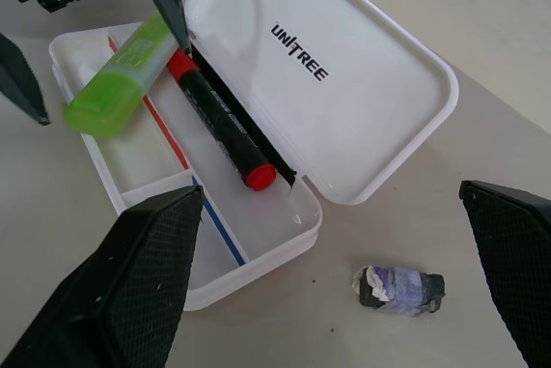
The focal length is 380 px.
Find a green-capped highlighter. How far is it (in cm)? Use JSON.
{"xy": [101, 109], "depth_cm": 18.9}
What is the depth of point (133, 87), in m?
0.21
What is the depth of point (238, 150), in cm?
19.7
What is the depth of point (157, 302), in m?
0.07
